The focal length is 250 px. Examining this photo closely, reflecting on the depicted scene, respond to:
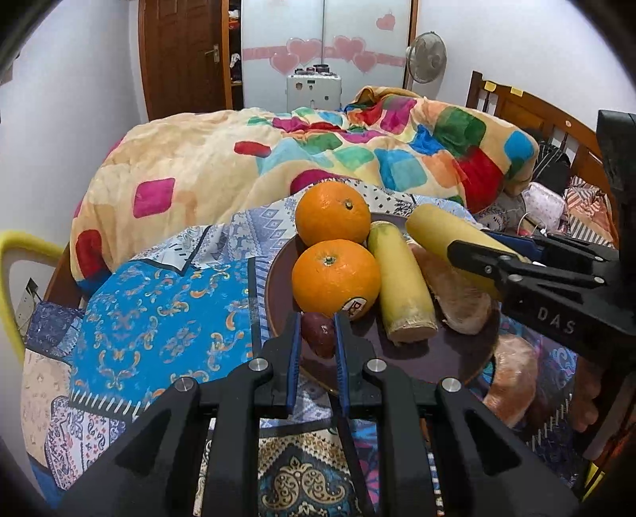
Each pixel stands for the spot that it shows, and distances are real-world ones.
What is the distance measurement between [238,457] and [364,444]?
0.366 ft

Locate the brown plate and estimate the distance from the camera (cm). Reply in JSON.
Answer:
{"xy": [456, 358], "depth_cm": 14.3}

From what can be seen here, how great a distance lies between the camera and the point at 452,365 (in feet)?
0.456

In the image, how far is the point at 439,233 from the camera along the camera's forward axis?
0.165 metres

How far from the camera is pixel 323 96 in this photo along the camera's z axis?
134.7cm

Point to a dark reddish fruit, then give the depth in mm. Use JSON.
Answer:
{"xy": [318, 334], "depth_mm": 115}

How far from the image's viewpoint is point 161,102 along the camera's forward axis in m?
1.697

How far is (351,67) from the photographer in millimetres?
1517

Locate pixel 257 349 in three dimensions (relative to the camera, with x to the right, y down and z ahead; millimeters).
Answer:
(-45, 68, 164)

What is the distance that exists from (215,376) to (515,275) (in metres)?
0.194

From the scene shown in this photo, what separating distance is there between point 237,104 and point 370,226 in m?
1.916

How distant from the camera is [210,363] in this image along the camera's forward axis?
0.153 metres

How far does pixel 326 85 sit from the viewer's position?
1297mm

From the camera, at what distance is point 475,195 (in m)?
0.481

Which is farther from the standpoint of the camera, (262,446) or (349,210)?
(349,210)

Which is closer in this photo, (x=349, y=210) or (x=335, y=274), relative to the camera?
(x=335, y=274)

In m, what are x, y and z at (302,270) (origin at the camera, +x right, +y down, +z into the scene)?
(-0.011, 0.009, 0.162)

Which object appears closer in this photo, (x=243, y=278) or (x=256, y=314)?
(x=256, y=314)

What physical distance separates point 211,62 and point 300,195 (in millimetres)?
2347
